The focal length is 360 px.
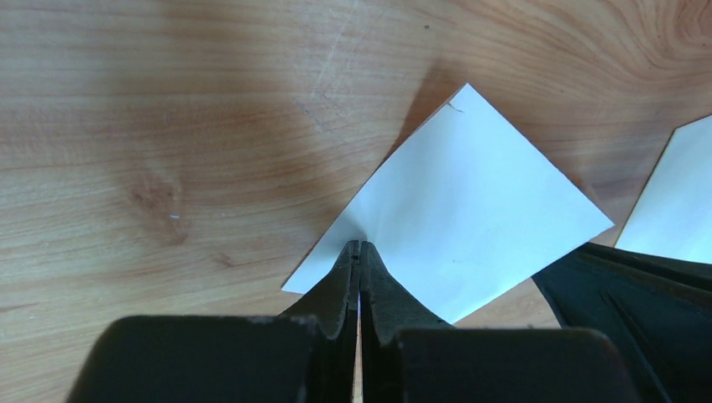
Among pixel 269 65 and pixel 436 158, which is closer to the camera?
pixel 269 65

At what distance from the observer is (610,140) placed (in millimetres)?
168

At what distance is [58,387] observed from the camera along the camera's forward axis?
0.469 feet

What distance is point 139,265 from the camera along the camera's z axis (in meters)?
0.120

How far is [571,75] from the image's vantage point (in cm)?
13.4

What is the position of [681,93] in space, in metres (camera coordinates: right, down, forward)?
(0.146, -0.051, 0.164)

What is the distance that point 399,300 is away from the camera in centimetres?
8.7

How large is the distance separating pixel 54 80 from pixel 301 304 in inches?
2.95

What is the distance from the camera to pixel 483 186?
0.147 metres

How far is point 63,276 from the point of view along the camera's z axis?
0.113 metres

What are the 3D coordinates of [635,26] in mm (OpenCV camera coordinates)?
(98, -64, 129)

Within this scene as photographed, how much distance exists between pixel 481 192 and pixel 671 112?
10.8 centimetres

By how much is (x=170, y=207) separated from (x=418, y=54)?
0.289ft

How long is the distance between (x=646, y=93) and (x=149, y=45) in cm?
18.7

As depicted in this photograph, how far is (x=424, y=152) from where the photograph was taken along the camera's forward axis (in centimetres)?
13.0

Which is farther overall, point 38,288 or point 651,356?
point 651,356

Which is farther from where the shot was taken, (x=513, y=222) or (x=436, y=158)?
(x=513, y=222)
